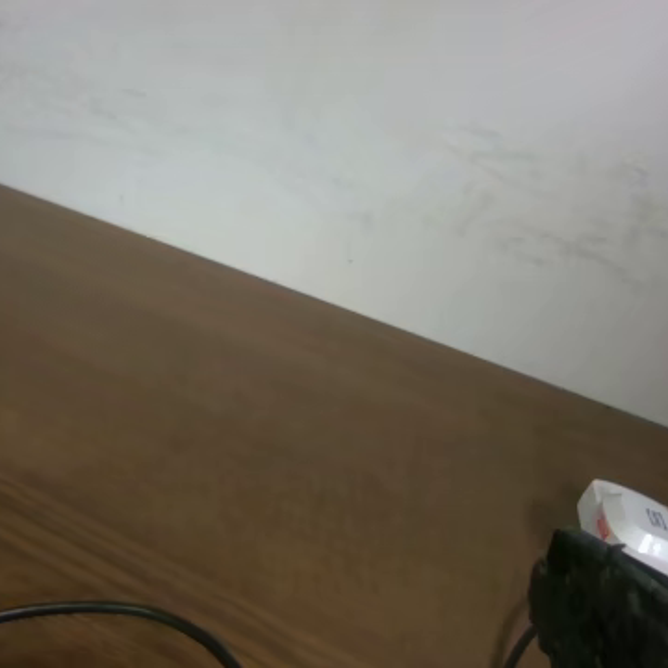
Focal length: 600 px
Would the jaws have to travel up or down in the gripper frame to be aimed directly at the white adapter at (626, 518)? Shift down.
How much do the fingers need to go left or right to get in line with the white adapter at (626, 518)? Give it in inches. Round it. About 8 inches to the right, I think.
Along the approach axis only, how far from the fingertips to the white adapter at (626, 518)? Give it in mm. Roughly 192 millimetres ahead of the tips.
